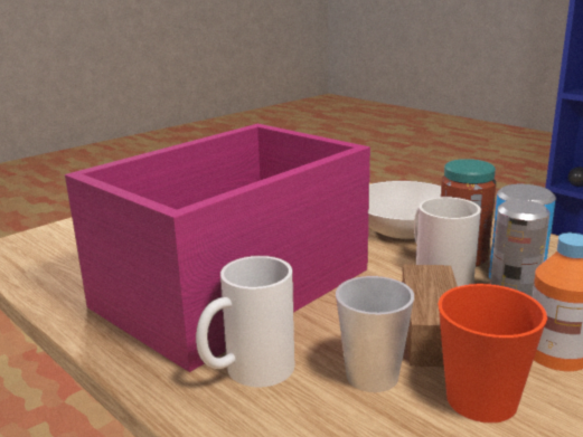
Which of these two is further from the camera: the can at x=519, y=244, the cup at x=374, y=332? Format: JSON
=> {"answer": "can"}
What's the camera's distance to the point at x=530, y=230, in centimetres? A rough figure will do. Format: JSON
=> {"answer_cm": 66}
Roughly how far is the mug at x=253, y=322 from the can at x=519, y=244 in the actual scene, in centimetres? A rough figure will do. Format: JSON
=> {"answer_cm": 30}
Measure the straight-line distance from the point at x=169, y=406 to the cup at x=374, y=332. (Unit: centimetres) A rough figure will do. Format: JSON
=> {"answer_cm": 20}
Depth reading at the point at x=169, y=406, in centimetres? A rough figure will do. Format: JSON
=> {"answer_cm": 59}
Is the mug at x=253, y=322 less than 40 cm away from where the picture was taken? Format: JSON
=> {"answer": false}
